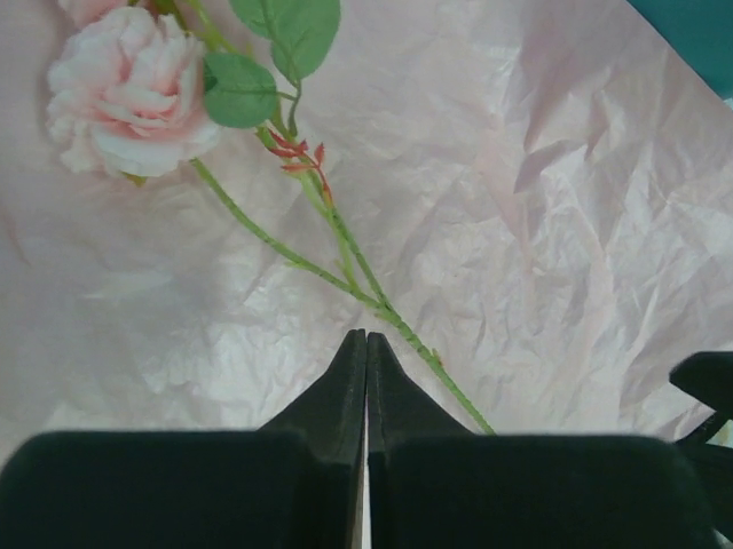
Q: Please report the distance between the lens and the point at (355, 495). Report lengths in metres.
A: approximately 0.051 m
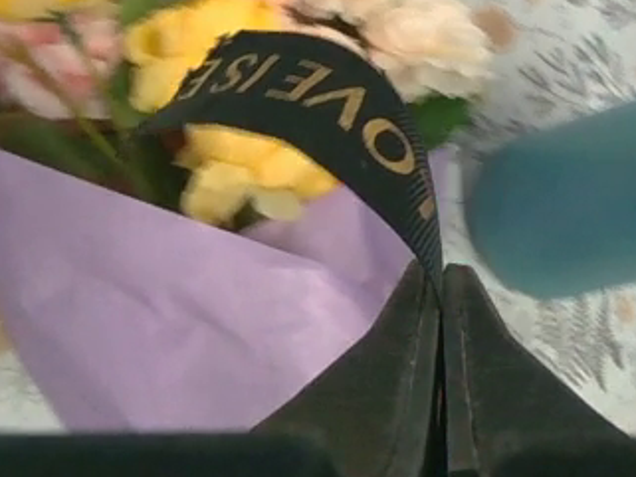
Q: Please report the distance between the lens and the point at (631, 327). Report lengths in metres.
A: approximately 0.515 m
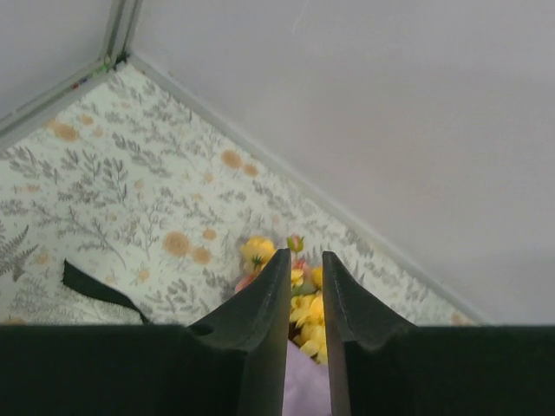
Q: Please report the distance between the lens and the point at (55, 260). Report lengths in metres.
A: approximately 0.480 m
